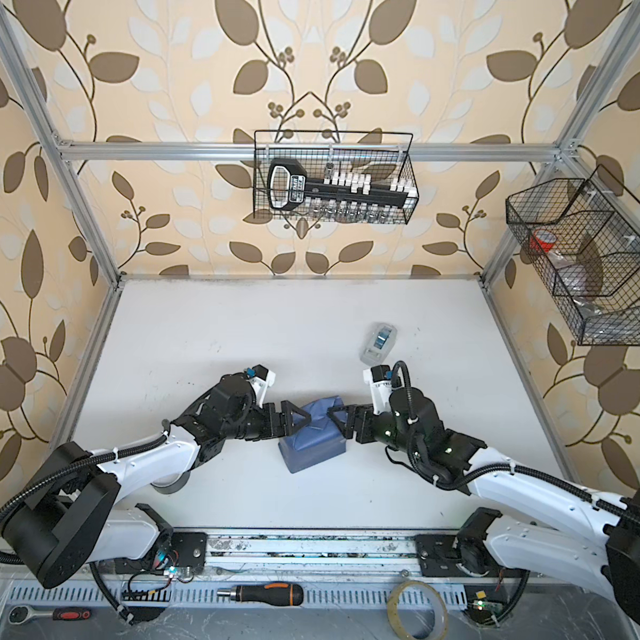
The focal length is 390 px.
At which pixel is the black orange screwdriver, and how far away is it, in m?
(290, 594), 0.689 m
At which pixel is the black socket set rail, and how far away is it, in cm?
(337, 193), 85.5 cm
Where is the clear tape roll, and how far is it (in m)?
(394, 598), 0.717 m
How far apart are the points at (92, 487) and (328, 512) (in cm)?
52.0
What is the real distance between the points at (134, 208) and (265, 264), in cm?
41.0
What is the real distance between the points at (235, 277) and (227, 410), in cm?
62.3
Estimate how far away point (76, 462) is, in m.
0.46
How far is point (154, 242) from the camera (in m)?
1.16
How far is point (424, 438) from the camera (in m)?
0.63
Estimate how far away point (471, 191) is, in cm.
102.6
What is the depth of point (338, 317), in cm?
112.4
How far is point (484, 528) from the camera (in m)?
0.65
